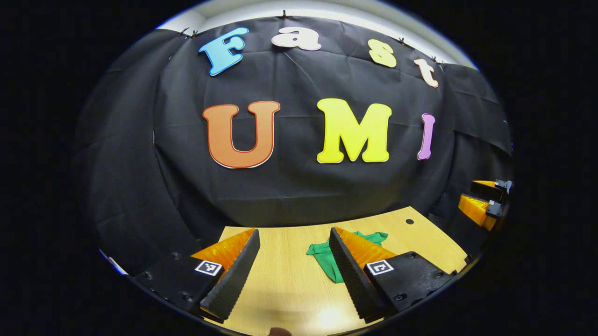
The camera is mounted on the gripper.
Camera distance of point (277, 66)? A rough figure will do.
~41 centimetres.
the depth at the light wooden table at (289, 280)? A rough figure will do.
~34 centimetres.
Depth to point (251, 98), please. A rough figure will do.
~44 centimetres.
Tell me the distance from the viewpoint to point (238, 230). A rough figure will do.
~60 centimetres.
